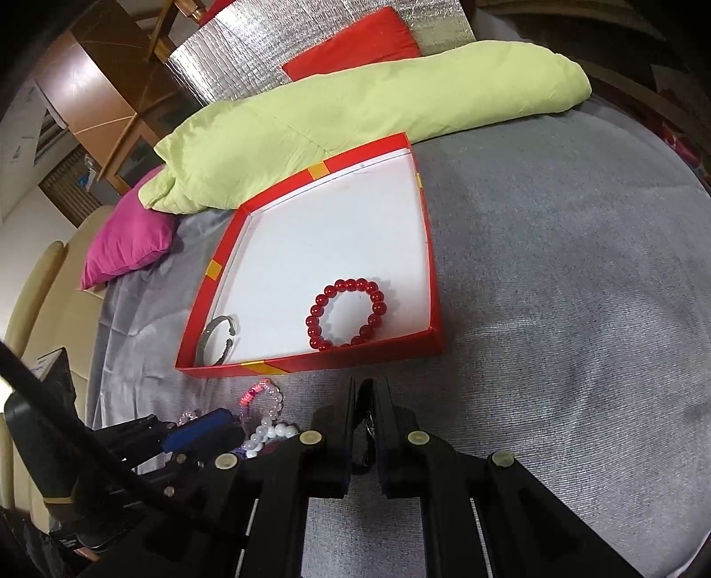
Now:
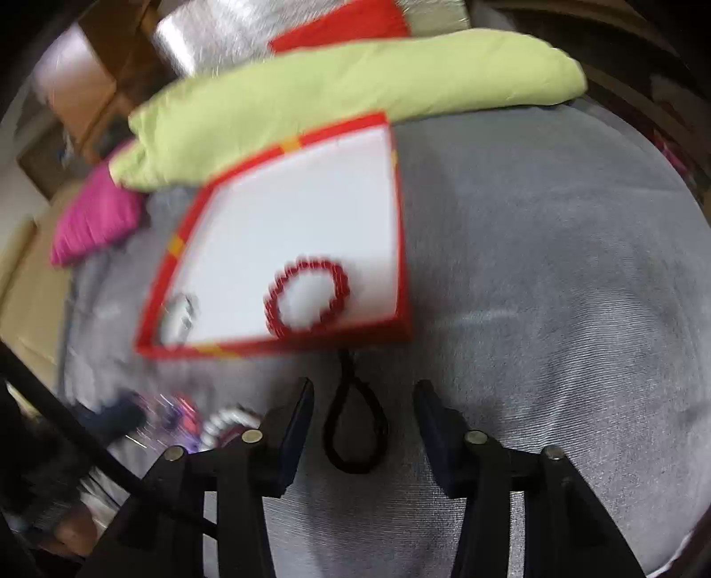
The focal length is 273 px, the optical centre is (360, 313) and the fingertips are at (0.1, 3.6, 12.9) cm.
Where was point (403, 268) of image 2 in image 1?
[434, 284]
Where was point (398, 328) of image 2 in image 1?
[432, 340]
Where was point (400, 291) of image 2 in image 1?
[432, 306]
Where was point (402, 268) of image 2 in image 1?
[433, 285]
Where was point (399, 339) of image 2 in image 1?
[433, 350]
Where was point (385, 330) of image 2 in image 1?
[420, 342]
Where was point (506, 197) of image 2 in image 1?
[526, 210]
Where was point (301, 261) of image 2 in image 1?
[339, 282]
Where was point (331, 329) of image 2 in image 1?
[371, 343]
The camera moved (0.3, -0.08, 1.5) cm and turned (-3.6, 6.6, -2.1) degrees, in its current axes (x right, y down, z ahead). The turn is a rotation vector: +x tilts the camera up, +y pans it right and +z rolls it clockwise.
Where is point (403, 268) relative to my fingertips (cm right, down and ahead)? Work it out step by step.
In image 1: (434, 284)
Lens distortion: small
Corrected for the turn = (434, 284) rotated by (3.6, -6.6, 2.1) degrees = (403, 270)
Disparity in y = 270 - 268 = 2 px, too small to triangulate
Estimated depth ~ 14.1 cm
Right of the camera = (x - centre x) * depth / focal length = (403 - 360) * 14.1 / 273 = 2.2 cm
Down from the camera = (y - centre y) * depth / focal length = (268 - 313) * 14.1 / 273 = -2.3 cm
From the fingertips = (right, down, depth) - fingertips = (2.2, -2.3, 14.1) - (0.1, 3.6, 12.9) = (2.1, -5.9, 1.2) cm
Between the fingers? no
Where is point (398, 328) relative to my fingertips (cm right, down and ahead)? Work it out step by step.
In image 1: (432, 340)
Lens distortion: small
Corrected for the turn = (432, 340) rotated by (3.6, -6.6, 2.1) degrees = (398, 324)
Disparity in y = 324 - 328 = -4 px, too small to triangulate
Estimated depth ~ 13.3 cm
Right of the camera = (x - centre x) * depth / focal length = (398 - 360) * 13.3 / 273 = 1.9 cm
Down from the camera = (y - centre y) * depth / focal length = (328 - 313) * 13.3 / 273 = 0.7 cm
From the fingertips = (right, down, depth) - fingertips = (1.9, 0.7, 13.3) - (0.1, 3.6, 12.9) = (1.8, -2.9, 0.4) cm
Between the fingers? no
